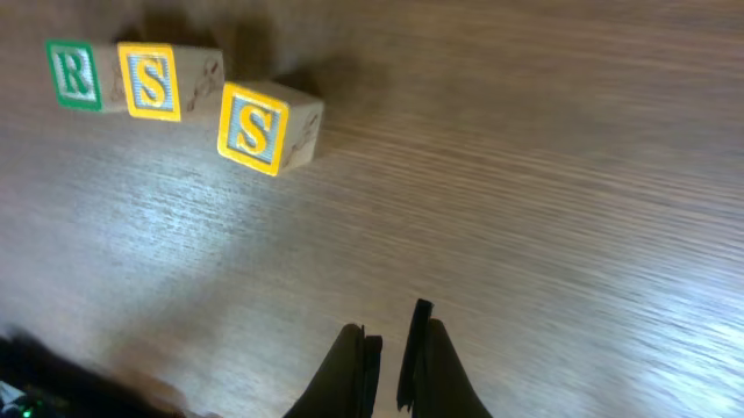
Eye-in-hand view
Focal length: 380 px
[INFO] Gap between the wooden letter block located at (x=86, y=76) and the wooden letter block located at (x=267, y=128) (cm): 6
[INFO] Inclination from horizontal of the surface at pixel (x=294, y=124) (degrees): 87
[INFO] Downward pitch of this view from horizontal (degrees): 64
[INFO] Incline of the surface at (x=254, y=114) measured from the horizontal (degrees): 3
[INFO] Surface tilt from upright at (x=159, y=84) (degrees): 89
